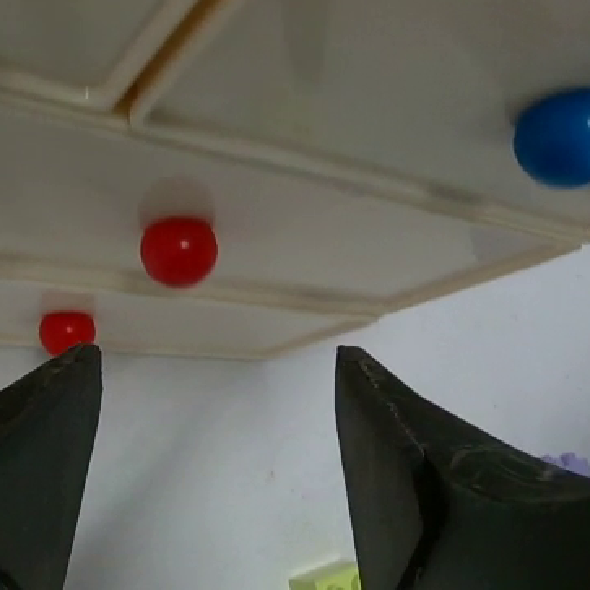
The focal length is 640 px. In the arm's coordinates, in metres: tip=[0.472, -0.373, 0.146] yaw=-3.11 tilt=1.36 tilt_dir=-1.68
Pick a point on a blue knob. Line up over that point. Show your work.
Blue knob: at (568, 135)
Where the gripper would land: (44, 443)
Gap right in the picture ≈ 0.024 m
Gap up in the picture ≈ 0.024 m
Picture right, in the arm's axes = (cos(yaw), sin(yaw)) = (cos(-3.11), sin(-3.11)) = (-1.000, -0.032)
Picture up, in the arm's axes = (-sin(yaw), cos(yaw)) = (0.032, -1.000)
Move = gap right × picture right + gap up × picture up = 0.024 × (-1.000, -0.032) + 0.024 × (0.032, -1.000) = (-0.023, -0.025) m
New position = tip + move = (0.472, -0.373) + (-0.023, -0.025) = (0.449, -0.398) m
Length of the move = √((-0.023)² + (-0.025)²) = 0.034 m
Lined up before the move (within 0.02 m)? 0.034 ≥ 0.02, so no
